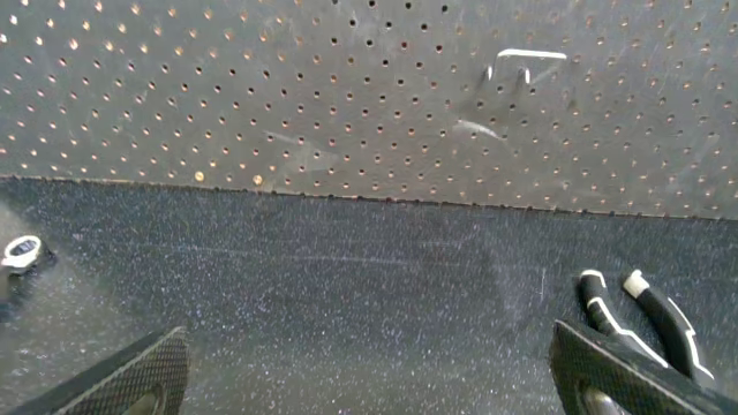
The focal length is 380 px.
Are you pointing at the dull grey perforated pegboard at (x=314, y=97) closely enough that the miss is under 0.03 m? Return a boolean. false
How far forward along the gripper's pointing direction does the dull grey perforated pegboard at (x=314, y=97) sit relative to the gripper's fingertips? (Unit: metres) 0.230 m along the approach axis.
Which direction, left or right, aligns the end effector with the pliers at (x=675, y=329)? Should be right.
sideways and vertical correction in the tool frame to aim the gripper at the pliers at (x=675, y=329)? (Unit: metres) Go 0.193 m right and 0.100 m down.
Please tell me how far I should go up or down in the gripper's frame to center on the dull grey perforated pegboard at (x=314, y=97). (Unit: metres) It's 0.021 m up in the gripper's frame.
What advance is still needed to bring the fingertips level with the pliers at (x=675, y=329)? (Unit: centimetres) 12.0 cm from the fingertips.
